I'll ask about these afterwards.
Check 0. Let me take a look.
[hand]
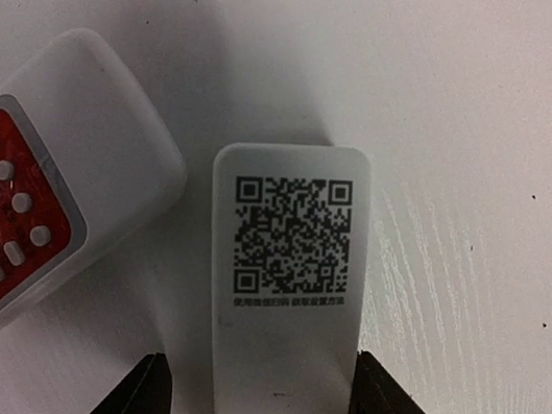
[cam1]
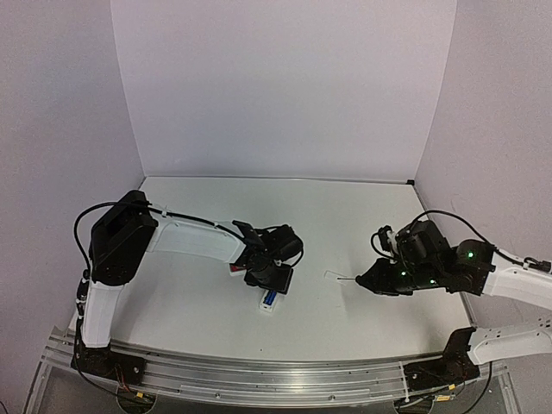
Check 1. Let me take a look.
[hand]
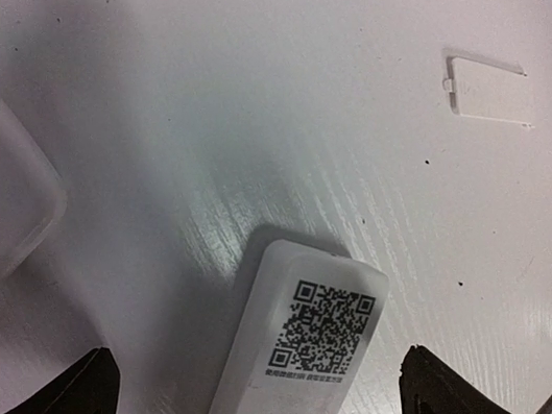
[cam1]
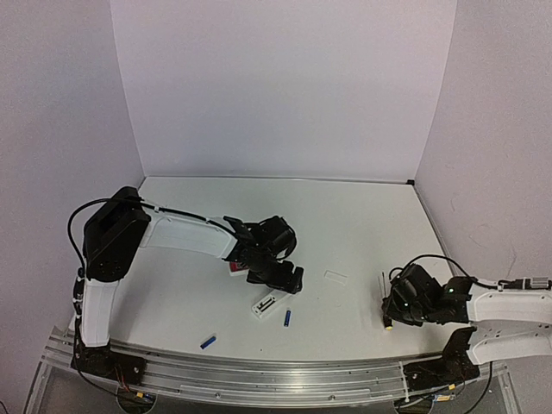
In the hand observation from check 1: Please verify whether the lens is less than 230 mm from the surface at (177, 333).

yes

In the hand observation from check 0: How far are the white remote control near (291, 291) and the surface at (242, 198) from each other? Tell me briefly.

About 23 mm.

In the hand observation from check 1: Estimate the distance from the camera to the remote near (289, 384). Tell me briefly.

I'd estimate 92 mm.

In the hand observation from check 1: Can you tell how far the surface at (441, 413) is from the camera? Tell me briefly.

Somewhere near 71 mm.

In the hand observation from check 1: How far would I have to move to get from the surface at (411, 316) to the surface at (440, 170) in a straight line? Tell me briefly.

About 57 mm, straight-line.

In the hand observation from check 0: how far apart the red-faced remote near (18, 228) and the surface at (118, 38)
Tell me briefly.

58 mm

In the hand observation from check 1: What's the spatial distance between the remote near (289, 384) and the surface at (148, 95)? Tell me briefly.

Close to 90 mm.

